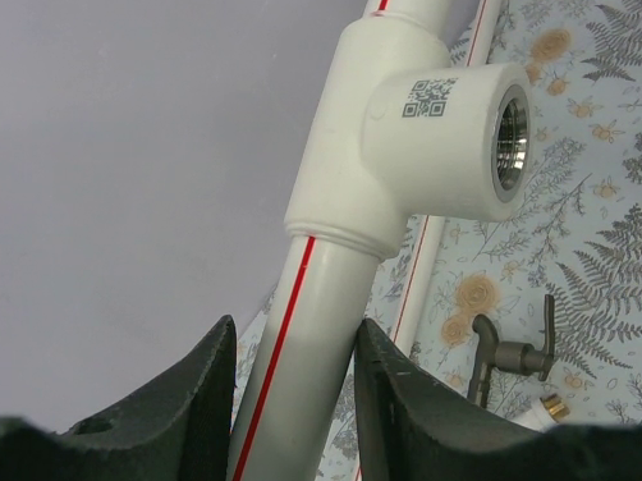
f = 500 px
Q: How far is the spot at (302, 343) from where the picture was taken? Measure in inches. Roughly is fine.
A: 5 in
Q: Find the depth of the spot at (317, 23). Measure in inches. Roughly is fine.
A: 22 in
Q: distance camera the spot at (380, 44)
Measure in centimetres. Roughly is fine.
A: 14 cm
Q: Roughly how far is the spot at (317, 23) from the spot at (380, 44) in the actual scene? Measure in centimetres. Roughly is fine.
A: 45 cm
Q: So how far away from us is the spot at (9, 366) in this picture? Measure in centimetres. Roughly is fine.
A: 53 cm
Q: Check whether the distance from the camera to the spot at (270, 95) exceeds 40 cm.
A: yes
